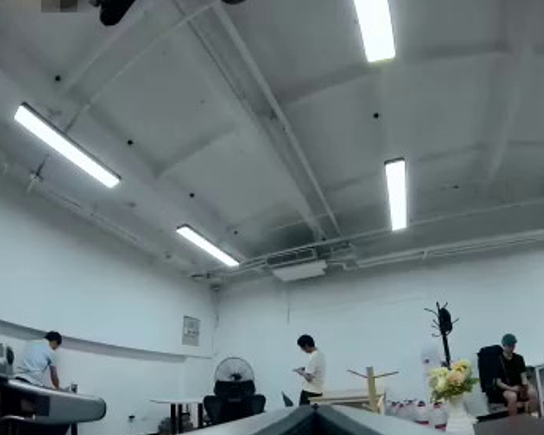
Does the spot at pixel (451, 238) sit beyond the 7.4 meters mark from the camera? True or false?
False
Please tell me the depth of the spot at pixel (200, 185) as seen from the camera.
3.28 meters
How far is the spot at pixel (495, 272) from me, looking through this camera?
2.77 meters
